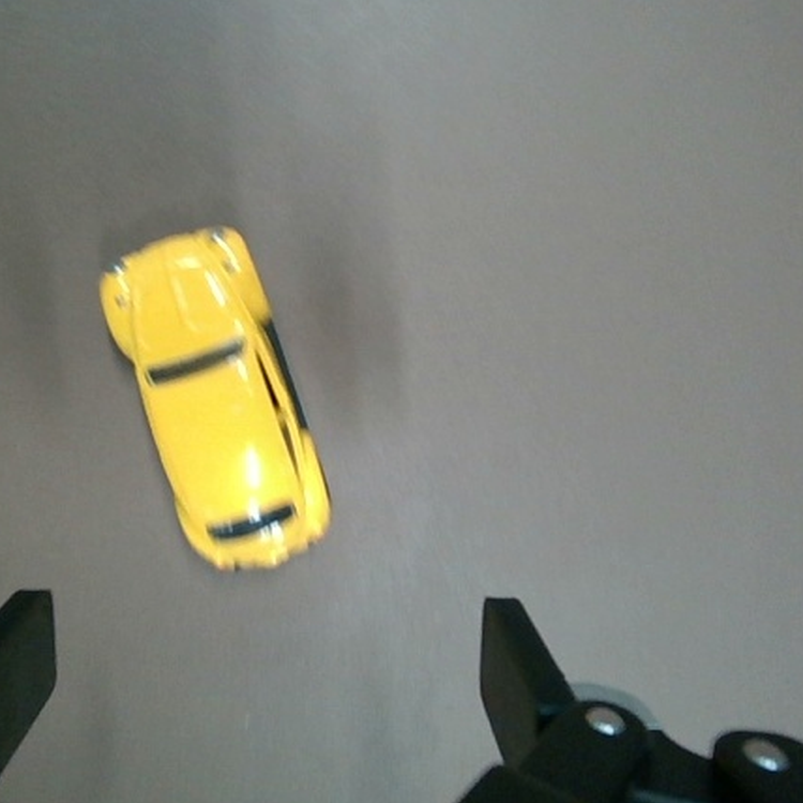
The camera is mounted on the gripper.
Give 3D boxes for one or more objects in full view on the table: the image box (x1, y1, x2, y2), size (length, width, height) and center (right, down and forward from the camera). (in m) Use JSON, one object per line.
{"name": "yellow toy car", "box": [99, 229, 330, 568], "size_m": [0.099, 0.044, 0.035], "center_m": [-0.054, 0.000, 0.214]}

